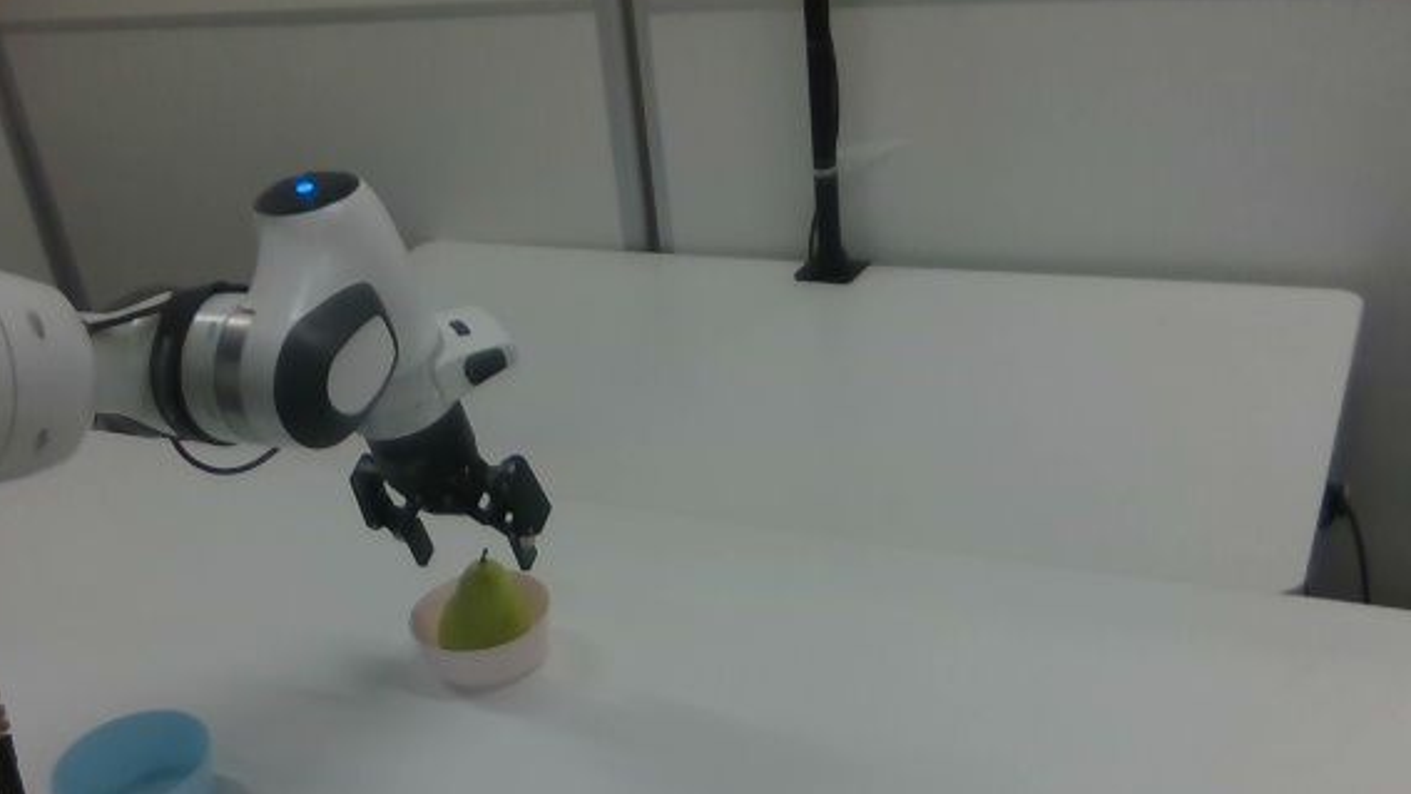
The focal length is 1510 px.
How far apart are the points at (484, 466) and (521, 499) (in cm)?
3.9
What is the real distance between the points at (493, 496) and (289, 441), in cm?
23.7
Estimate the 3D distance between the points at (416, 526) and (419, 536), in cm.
0.9
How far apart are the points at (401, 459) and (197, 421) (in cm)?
16.5
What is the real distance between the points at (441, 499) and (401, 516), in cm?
5.0
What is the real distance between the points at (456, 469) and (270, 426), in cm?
19.2
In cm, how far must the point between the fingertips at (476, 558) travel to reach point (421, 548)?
4.5
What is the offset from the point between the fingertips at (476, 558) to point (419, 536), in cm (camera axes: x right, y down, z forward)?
-4.6, -1.8, 0.0
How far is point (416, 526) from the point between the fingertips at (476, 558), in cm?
5.4
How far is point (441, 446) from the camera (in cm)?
108.2
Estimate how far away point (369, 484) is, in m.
1.16
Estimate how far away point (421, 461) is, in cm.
108.3
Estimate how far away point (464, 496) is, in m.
1.13
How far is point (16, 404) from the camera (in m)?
0.72
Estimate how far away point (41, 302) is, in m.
0.74
